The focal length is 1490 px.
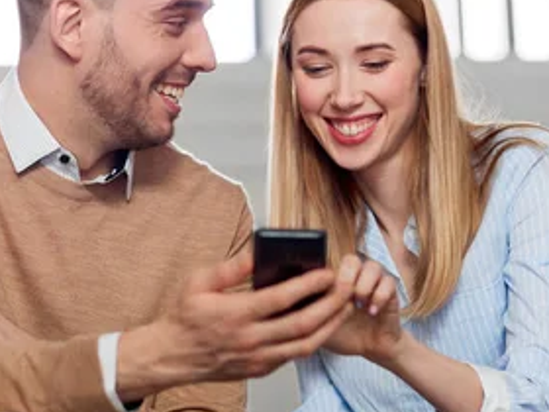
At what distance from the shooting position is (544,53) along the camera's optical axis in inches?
230

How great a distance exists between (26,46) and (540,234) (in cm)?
70

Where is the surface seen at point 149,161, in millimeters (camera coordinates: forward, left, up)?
(1940, 162, 57)

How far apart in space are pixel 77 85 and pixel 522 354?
0.66 meters

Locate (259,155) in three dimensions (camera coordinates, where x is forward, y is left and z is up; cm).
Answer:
(384, 4, 13)

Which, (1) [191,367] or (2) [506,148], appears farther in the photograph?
(2) [506,148]

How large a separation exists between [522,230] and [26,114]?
2.02 feet

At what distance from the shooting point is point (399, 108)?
186cm

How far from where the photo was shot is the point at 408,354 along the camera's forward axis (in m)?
1.53

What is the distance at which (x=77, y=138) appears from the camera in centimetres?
187

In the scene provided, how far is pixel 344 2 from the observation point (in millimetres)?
1865

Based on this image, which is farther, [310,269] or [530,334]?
[530,334]

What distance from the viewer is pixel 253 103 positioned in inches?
173

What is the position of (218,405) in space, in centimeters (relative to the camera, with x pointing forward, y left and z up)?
(182, 7, -24)

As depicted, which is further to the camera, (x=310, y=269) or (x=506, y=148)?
(x=506, y=148)

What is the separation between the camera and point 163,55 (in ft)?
6.27

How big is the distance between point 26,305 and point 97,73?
1.03 feet

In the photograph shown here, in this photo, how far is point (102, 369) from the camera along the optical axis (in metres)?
1.42

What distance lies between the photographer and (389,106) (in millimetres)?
1850

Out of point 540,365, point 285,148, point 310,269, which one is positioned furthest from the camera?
point 285,148

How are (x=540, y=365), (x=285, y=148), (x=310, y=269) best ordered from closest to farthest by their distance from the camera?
(x=310, y=269)
(x=540, y=365)
(x=285, y=148)

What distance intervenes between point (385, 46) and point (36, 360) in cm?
65

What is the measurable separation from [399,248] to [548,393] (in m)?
0.36
